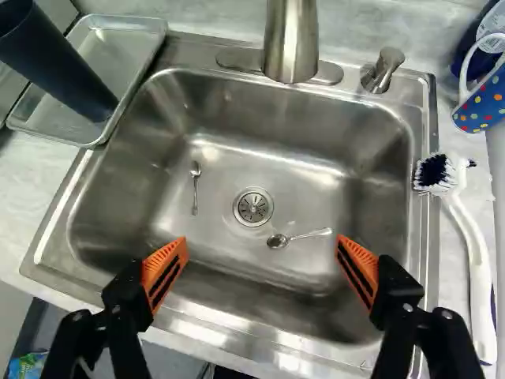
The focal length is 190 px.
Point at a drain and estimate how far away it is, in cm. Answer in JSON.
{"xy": [253, 207], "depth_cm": 54.1}
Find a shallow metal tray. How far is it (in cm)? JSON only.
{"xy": [130, 24], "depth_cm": 42.0}
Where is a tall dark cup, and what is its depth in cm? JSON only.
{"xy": [57, 65], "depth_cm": 25.4}
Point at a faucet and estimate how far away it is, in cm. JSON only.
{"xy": [291, 39], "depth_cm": 14.9}
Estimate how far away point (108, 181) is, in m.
0.370
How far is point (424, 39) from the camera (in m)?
0.334
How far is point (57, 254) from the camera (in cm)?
29.6
